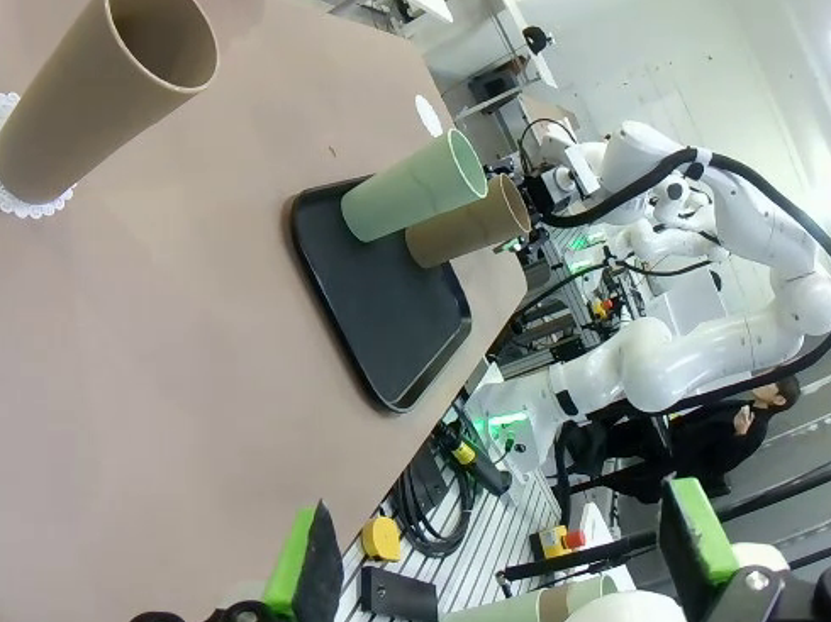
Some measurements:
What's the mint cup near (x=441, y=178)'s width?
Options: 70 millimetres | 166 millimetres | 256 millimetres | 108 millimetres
70 millimetres

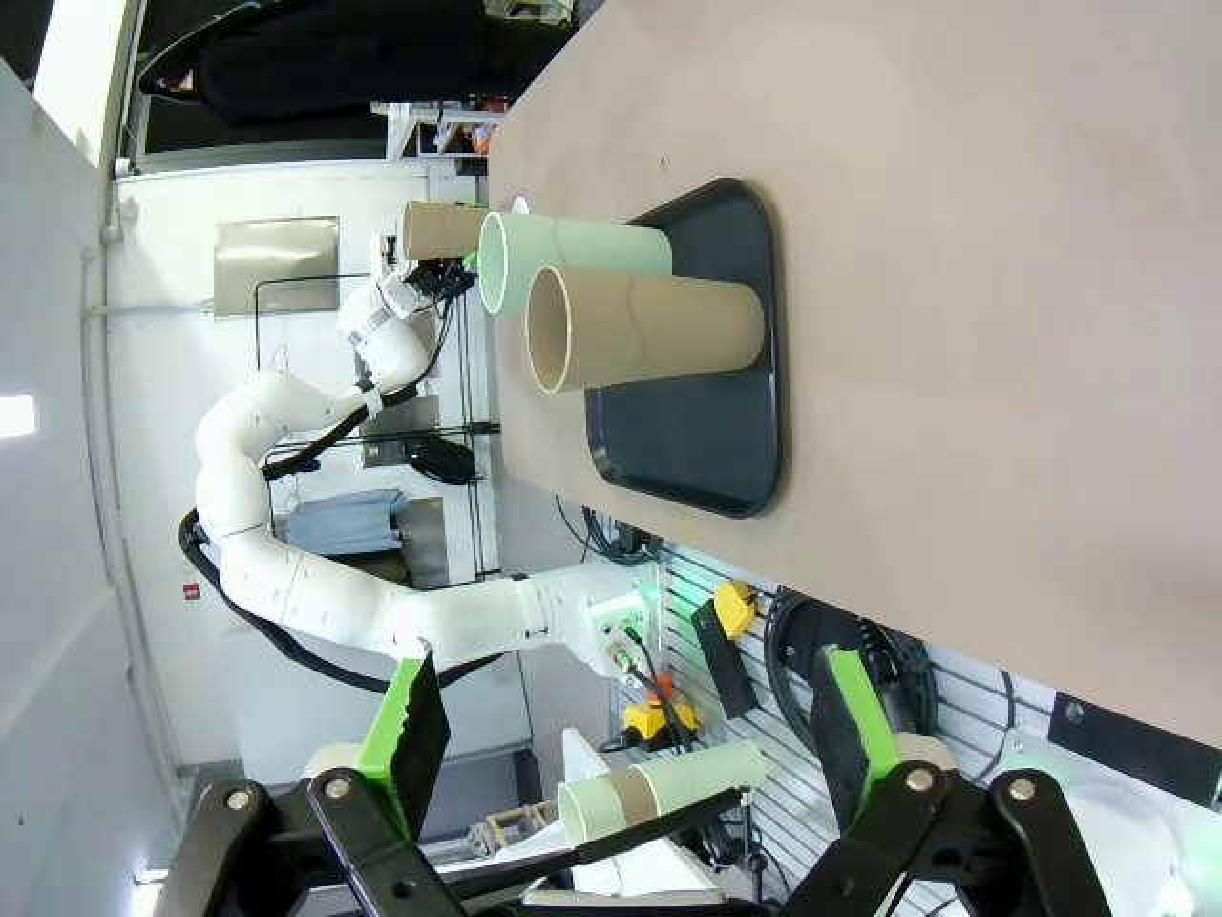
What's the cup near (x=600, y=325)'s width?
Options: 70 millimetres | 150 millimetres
70 millimetres

